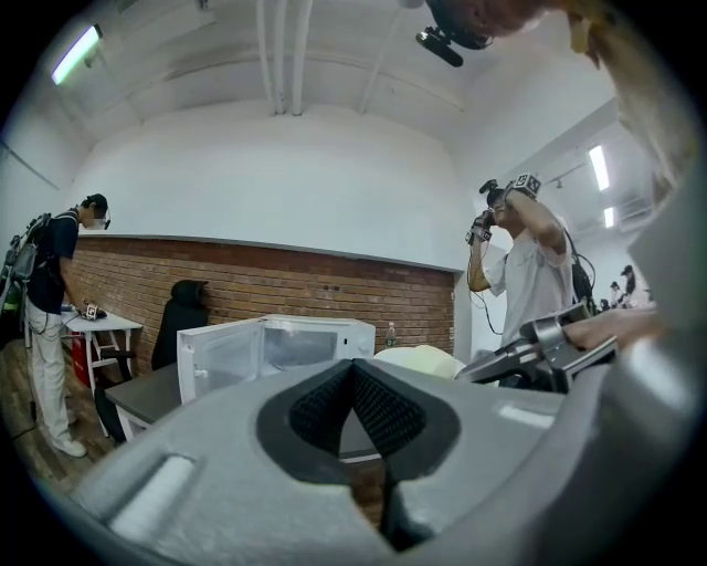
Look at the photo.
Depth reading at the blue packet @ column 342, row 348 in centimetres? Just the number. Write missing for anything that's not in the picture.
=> missing
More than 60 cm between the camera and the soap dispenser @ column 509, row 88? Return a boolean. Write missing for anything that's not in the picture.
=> missing
